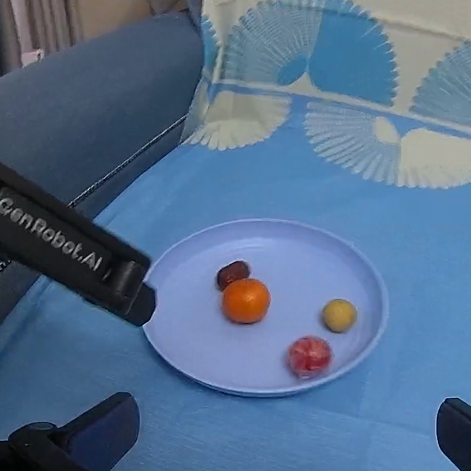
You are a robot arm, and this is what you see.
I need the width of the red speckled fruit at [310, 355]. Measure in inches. 1.3 in, roughly.
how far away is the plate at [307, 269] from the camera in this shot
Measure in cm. Around 41.4 cm.
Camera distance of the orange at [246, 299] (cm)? Maybe 35.0 cm.
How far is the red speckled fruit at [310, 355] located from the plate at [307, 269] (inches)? Approximately 4.5 in.
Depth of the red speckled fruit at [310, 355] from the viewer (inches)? It's 12.6 in away.
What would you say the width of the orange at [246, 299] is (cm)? 3.7 cm
